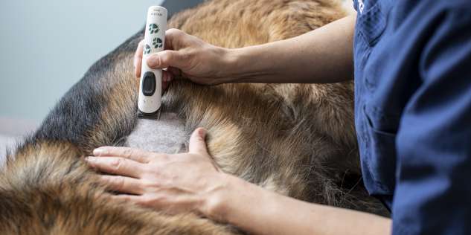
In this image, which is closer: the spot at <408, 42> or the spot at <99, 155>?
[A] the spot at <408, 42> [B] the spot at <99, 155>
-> A
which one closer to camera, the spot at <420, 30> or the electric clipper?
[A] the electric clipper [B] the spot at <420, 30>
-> B
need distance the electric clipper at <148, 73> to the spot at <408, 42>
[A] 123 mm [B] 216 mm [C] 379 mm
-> C
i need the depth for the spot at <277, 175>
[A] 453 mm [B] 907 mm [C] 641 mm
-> B
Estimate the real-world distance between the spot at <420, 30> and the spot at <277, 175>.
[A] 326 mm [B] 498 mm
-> A
